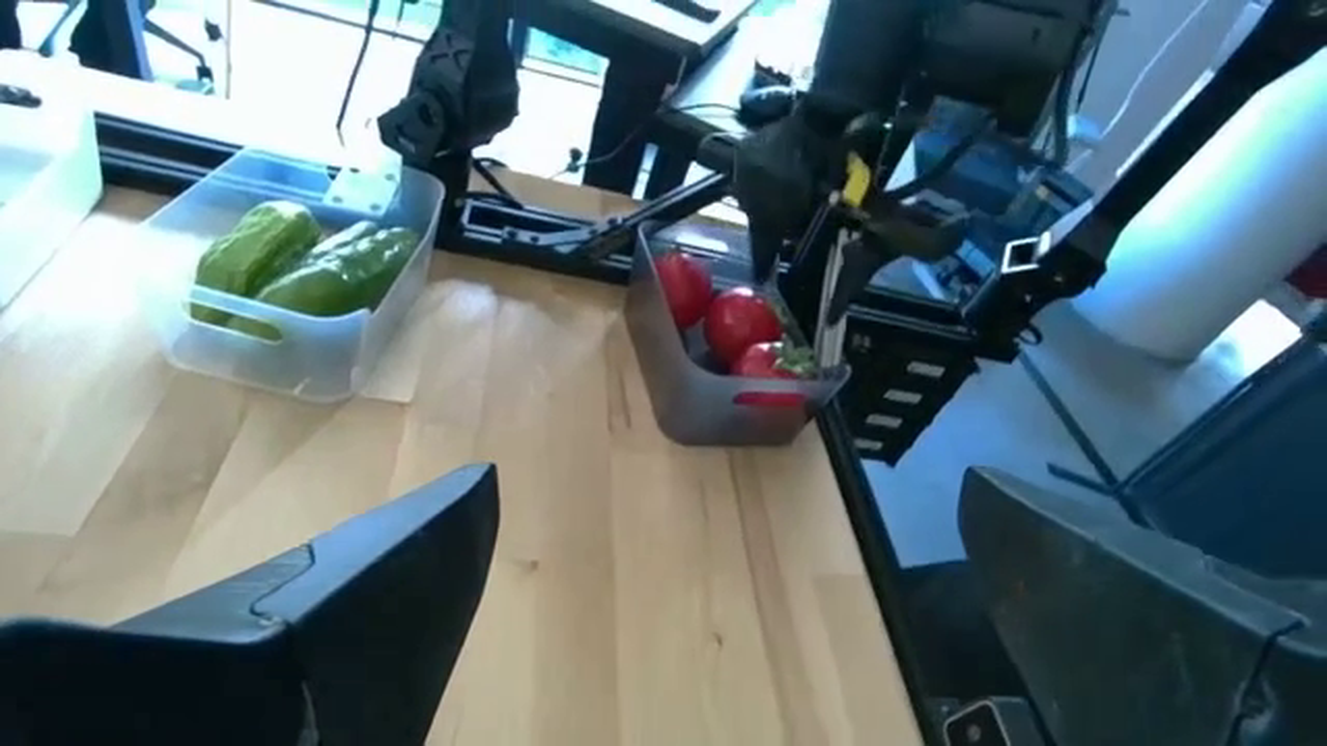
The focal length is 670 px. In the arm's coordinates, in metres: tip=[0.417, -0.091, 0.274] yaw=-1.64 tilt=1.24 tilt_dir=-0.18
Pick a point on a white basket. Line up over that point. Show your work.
White basket: pixel (312, 365)
Going straight down, the gripper lands: below the image
Offset right in the image ≈ -0.170 m
Offset up in the image ≈ 0.251 m
Image right, in the arm's axes = (cos(yaw), sin(yaw)) = (cos(-1.64), sin(-1.64)) = (-0.069, -0.998)
Image up, in the arm's axes = (-sin(yaw), cos(yaw)) = (0.998, -0.069)
Move = offset right * image right + offset up * image up = -0.170 * (-0.069, -0.998) + 0.251 * (0.998, -0.069) = (0.262, 0.152) m
Target = tip + move = (0.417, -0.091) + (0.262, 0.152) = (0.679, 0.061) m
Length of the move = sqrt(0.262^2 + 0.152^2) = 0.303 m
Lined up to begin with (within 0.02 m)? 0.303 >= 0.02, so no
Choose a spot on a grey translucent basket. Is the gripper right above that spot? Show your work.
Grey translucent basket: pixel (712, 413)
Going straight down, the gripper lands: below the image
Offset right in the image ≈ 0.095 m
Offset up in the image ≈ 0.290 m
Image right, in the arm's axes = (cos(yaw), sin(yaw)) = (cos(-1.64), sin(-1.64)) = (-0.069, -0.998)
Image up, in the arm's axes = (-sin(yaw), cos(yaw)) = (0.998, -0.069)
Move = offset right * image right + offset up * image up = 0.095 * (-0.069, -0.998) + 0.290 * (0.998, -0.069) = (0.283, -0.115) m
Target = tip + move = (0.417, -0.091) + (0.283, -0.115) = (0.700, -0.206) m
Length of the move = sqrt(0.283^2 + (-0.115)^2) = 0.305 m
Lined up (within 0.02 m)? 0.305 >= 0.02, so no
